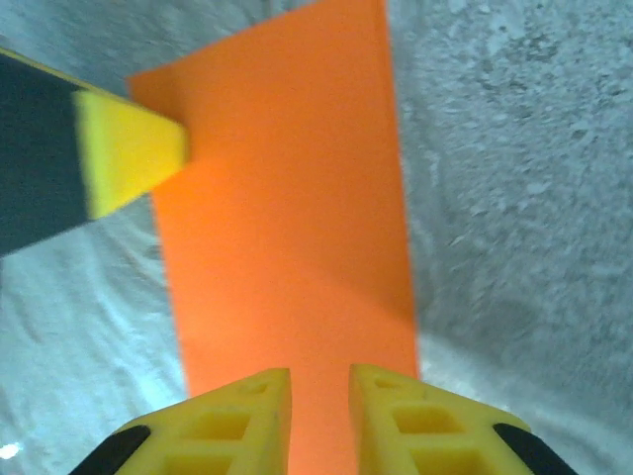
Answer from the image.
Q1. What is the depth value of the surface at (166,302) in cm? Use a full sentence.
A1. The distance between the lens and the surface at (166,302) is 16.0 cm.

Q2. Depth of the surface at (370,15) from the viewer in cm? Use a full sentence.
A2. The camera is separated from the surface at (370,15) by 9.7 cm.

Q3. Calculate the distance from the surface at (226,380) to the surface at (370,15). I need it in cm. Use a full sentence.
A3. The surface at (226,380) and the surface at (370,15) are 13.4 cm apart.

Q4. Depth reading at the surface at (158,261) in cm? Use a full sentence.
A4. The distance from the camera to the surface at (158,261) is 15.7 cm.

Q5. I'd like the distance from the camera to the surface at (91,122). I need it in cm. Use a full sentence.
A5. In camera coordinates, the surface at (91,122) has a depth of 10.0 cm.

